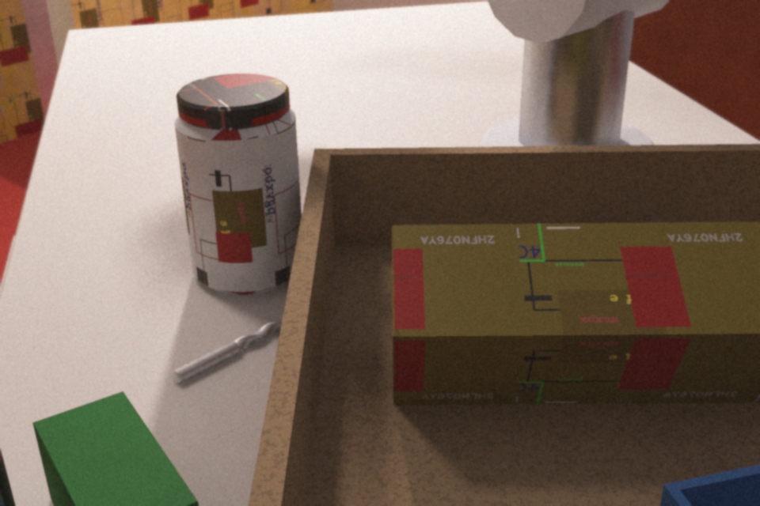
(1) What's the camera's distance to the jar at <239, 180>?
Solution: 22.8 inches.
(2) Is the spot at <353, 285> or the spot at <606, 474> the nearer one?
Solution: The spot at <606, 474>.
(3) What's the camera depth reading for the spot at <282, 332>?
Solution: 17.5 inches.
(4) Guess how far the spot at <417, 414> is from the lens.
Solution: 19.8 inches.
